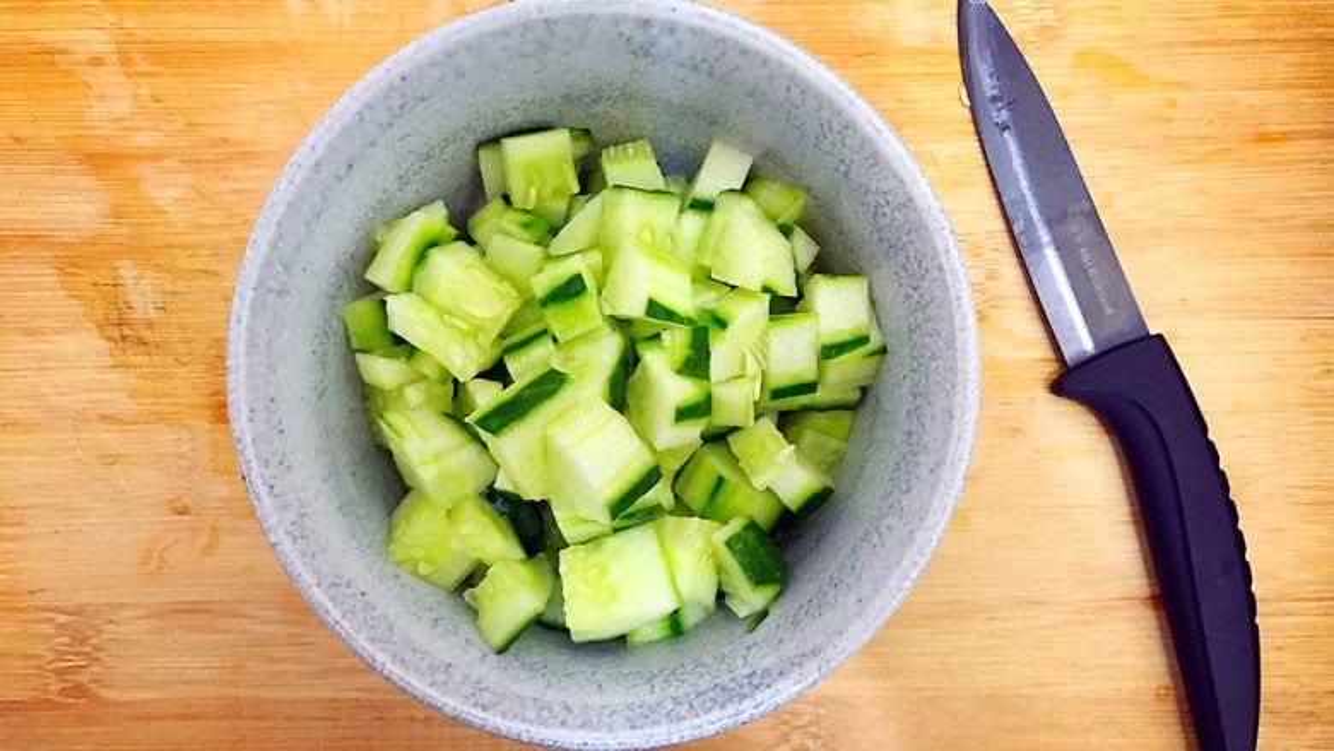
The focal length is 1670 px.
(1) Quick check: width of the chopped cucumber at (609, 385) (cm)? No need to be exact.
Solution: 12 centimetres
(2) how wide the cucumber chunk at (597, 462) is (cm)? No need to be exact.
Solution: 2 centimetres
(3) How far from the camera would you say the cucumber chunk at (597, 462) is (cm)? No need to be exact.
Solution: 36 centimetres
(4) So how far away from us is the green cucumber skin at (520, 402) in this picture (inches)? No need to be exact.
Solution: 14 inches
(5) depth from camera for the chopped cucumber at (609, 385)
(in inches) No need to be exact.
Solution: 15 inches
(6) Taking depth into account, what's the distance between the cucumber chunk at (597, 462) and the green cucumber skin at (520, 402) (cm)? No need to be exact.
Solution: 2 centimetres
